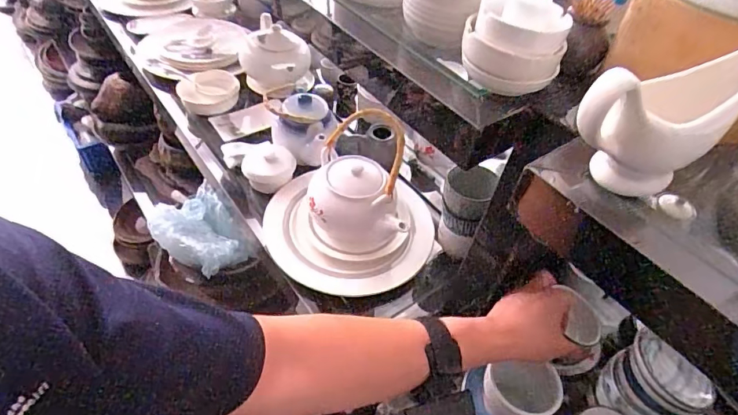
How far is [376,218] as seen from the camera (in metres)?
0.657

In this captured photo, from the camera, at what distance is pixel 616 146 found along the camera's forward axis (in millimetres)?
298

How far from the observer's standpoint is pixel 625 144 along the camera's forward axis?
0.972 ft

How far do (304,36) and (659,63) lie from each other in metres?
0.781

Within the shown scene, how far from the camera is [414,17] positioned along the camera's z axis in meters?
0.471

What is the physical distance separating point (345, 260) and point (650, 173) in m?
0.436

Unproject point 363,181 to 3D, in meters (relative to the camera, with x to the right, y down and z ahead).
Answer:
(-0.009, -0.038, 0.657)

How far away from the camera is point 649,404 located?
0.511 meters

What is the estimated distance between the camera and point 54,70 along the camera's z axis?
237.5 cm

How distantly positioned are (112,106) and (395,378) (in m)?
1.181

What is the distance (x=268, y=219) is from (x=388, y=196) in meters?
0.227

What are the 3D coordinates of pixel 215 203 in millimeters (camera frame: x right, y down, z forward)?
(-298, -8, 891)

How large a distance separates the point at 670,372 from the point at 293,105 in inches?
25.91

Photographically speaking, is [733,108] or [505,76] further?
[505,76]

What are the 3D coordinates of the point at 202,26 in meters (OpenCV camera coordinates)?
(-0.416, -0.452, 1.126)

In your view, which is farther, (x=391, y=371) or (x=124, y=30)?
(x=124, y=30)

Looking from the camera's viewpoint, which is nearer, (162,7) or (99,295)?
(99,295)

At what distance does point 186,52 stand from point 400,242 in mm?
737

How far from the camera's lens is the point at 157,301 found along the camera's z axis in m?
0.295

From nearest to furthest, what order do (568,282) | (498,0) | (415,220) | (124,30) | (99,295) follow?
1. (99,295)
2. (498,0)
3. (568,282)
4. (415,220)
5. (124,30)

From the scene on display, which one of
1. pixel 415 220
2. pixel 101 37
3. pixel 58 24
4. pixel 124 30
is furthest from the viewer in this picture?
pixel 58 24

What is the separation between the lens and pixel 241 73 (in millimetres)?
987

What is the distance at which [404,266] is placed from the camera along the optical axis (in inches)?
26.32
